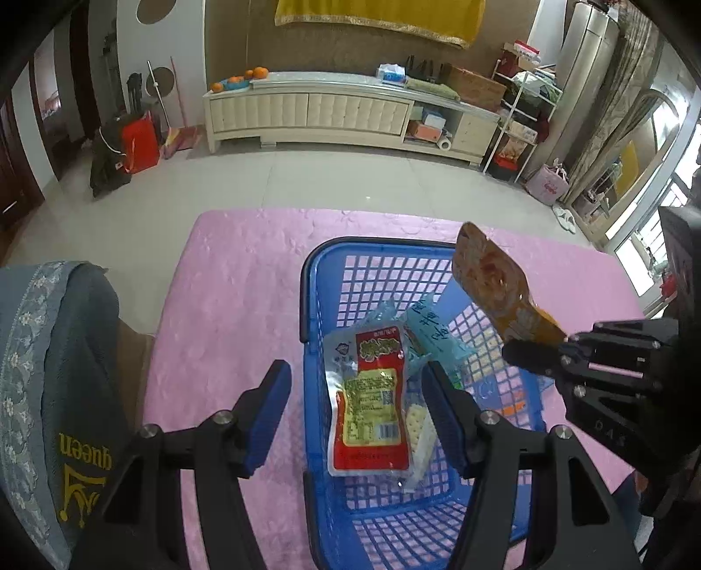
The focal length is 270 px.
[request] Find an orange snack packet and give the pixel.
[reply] <491, 280>
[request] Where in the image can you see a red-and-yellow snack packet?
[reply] <373, 404>
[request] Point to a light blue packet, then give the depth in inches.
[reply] <434, 333>, 9.9 inches
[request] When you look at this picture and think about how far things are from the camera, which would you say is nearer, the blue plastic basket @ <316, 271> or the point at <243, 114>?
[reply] The blue plastic basket @ <316, 271>
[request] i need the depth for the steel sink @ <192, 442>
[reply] No steel sink in this image
